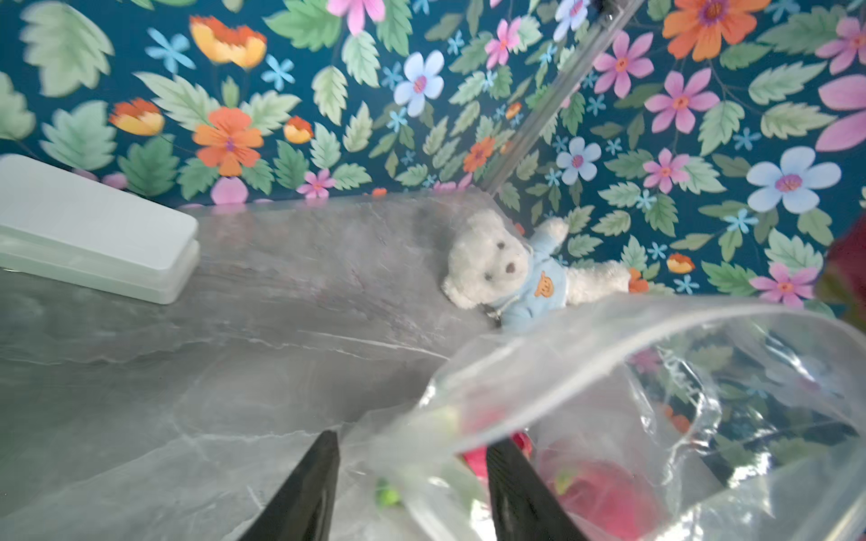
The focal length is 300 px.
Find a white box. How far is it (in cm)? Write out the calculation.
Position in the image: (94, 229)
Endpoints: (82, 285), (104, 185)
Apparent size = sqrt((104 - 82)^2 + (285 - 185)^2) = 102 px
True size ≈ 8.6 cm
Distance = focal length * true size / apparent size = 300 * 8.6 / 102 = 25.3 cm
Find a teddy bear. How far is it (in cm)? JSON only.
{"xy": [505, 272], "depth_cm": 43.2}
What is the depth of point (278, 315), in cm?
34.3
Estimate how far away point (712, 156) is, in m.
0.504
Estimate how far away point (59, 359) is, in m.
0.241
